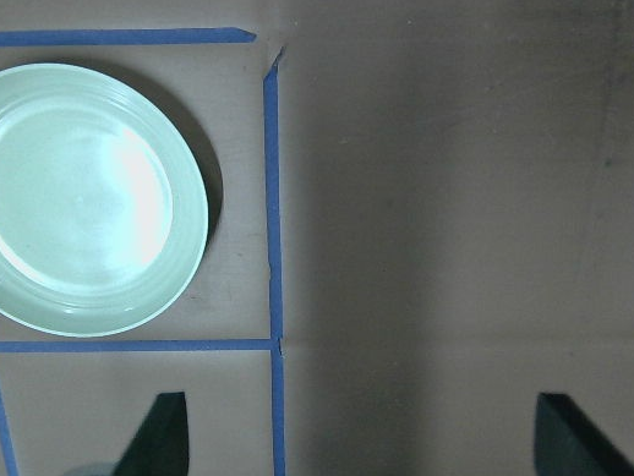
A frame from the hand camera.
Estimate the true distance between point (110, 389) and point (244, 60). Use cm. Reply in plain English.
~29.3 cm
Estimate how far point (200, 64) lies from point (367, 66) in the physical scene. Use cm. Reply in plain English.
roughly 11.5 cm
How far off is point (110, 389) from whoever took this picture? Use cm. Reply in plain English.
I'd estimate 48.1 cm.
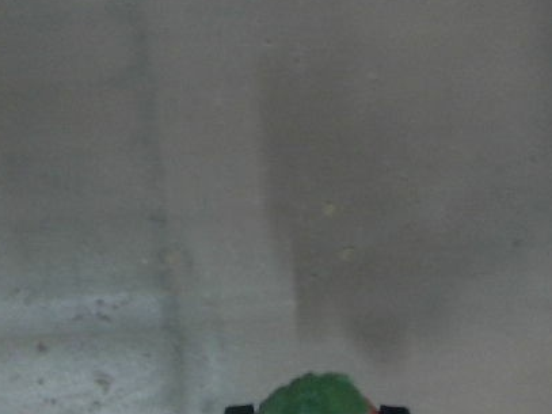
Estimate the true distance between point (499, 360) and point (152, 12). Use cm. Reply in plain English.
~14.6 cm
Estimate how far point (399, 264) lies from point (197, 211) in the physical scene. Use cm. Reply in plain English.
roughly 6.3 cm
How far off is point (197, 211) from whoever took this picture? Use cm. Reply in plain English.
I'd estimate 18.8 cm.
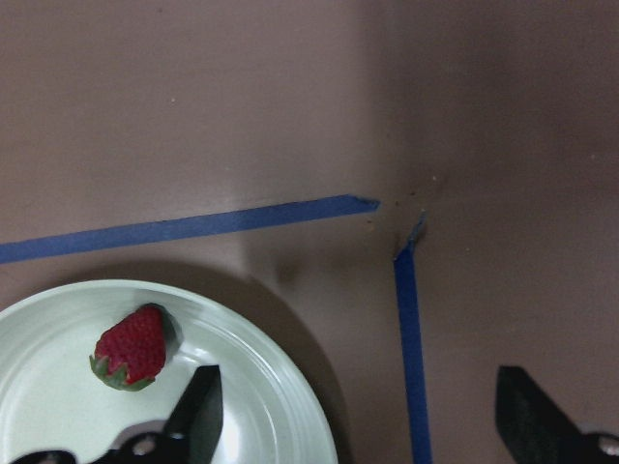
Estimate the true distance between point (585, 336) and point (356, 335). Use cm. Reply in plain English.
~11.5 cm
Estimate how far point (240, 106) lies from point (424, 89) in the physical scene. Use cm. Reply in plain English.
roughly 8.6 cm
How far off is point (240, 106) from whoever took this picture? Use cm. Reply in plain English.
I'd estimate 21.1 cm.
